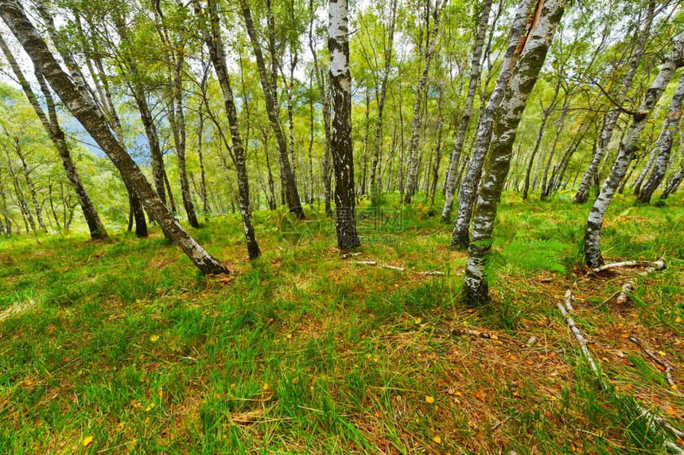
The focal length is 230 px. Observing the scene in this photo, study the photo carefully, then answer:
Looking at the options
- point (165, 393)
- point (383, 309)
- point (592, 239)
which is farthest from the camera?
point (592, 239)

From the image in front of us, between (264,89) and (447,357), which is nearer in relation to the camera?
(447,357)

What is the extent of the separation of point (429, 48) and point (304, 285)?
10.1 meters

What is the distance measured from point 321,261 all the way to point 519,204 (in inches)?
450

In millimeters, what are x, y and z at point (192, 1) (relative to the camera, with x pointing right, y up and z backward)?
(-2785, 4188, -4211)

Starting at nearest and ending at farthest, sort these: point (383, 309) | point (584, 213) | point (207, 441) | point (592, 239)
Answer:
point (207, 441)
point (383, 309)
point (592, 239)
point (584, 213)

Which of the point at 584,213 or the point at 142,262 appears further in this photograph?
the point at 584,213

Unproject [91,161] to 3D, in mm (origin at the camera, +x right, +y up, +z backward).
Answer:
(-22100, 5868, -20031)

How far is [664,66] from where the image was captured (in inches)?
153

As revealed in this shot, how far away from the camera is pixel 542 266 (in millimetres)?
2707

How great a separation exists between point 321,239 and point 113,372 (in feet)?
15.8

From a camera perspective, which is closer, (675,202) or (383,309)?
(383,309)

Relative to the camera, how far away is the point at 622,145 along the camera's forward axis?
10.9 feet

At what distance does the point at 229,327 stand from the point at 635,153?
6.26 m

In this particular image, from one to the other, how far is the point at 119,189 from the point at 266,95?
24618mm

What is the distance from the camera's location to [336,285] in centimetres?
359

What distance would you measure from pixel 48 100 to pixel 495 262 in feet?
45.3

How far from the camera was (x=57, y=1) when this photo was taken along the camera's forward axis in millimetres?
5363

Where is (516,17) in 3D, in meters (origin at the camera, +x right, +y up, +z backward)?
(3.01, 3.63, -3.91)

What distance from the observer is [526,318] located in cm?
257

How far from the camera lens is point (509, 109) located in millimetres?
2240

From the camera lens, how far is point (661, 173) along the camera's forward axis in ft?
28.2

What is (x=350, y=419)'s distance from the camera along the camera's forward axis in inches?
69.1
